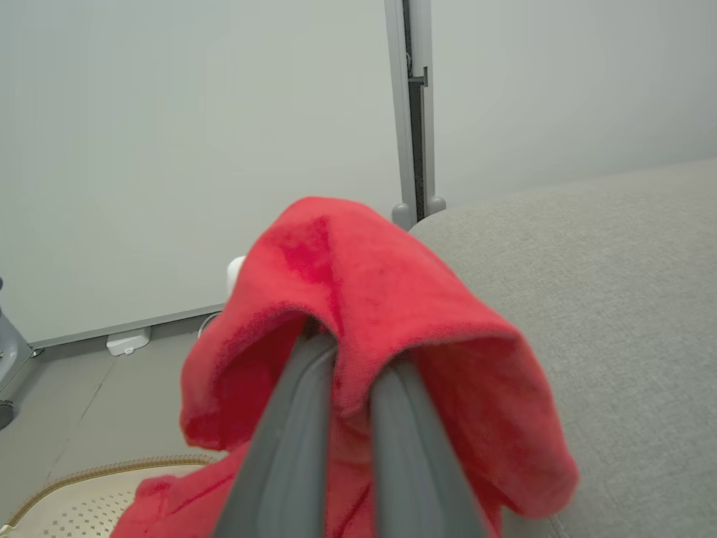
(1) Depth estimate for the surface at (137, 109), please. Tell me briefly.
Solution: Looks like 62.2 cm.
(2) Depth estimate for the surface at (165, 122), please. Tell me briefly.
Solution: Looks like 64.1 cm.
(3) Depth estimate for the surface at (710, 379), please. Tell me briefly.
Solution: Looks like 22.1 cm.
